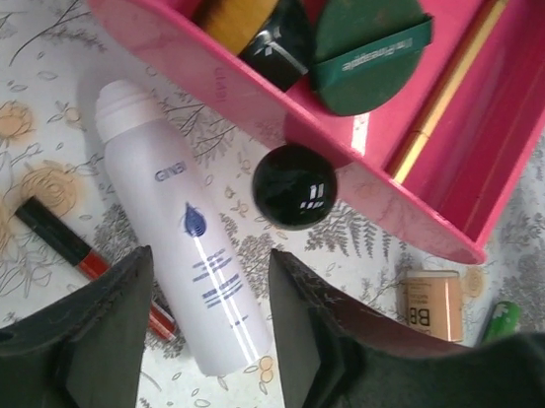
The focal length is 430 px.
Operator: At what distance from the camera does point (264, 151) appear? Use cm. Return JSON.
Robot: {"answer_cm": 28.6}
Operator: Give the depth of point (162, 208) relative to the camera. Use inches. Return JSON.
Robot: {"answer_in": 7.7}
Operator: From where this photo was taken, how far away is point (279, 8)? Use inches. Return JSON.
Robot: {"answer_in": 5.4}
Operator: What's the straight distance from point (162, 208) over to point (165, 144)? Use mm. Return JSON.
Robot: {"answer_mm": 31}
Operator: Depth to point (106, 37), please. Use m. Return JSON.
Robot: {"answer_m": 0.228}
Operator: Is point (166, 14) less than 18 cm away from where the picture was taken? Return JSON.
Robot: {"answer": true}
